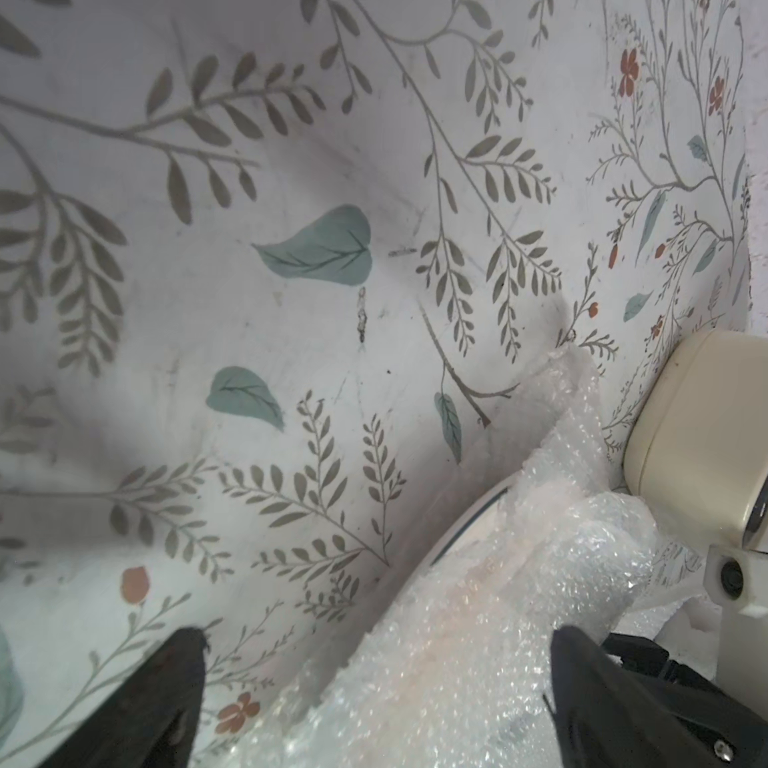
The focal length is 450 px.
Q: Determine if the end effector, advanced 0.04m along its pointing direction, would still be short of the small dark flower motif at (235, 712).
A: No
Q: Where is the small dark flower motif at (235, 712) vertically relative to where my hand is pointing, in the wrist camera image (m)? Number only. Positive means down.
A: +0.05
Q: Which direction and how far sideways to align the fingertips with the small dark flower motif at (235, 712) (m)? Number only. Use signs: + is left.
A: +0.05
